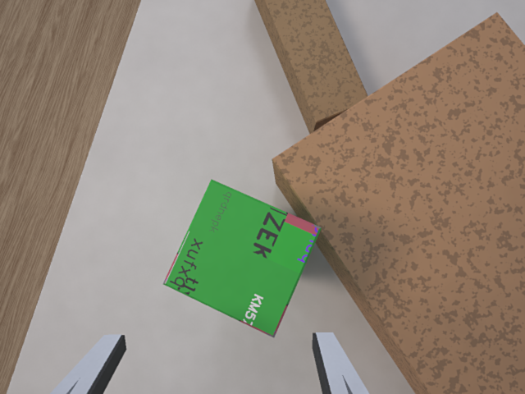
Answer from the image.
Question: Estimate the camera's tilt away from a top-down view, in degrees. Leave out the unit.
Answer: 7

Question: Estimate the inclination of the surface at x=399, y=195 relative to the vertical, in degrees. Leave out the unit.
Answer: 90

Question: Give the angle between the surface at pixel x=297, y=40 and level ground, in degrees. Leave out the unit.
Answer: 0

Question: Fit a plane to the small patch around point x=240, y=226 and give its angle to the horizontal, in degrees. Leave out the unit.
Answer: 0

